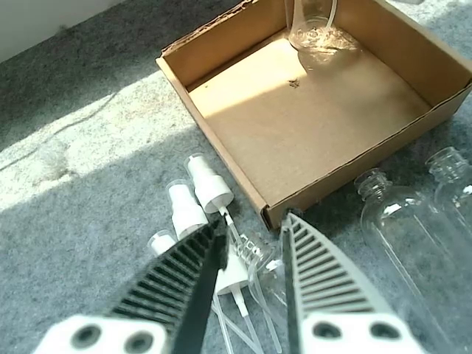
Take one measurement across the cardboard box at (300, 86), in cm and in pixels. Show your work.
Actual span ≈ 15.5 cm
Endpoints: (212, 144), (408, 17)
Apparent span = √((408 - 212)² + (144 - 17)²) = 234 px
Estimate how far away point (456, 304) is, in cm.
18.3
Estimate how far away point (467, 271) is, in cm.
18.9
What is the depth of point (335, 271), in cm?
10.3
